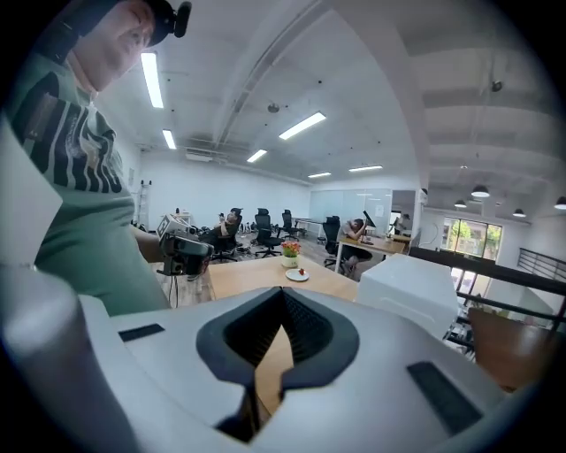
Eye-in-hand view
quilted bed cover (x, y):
Can't see any quilted bed cover
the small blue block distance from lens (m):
Small blue block not visible
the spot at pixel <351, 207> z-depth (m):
5.4
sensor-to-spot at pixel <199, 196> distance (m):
4.6
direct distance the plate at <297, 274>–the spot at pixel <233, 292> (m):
0.4
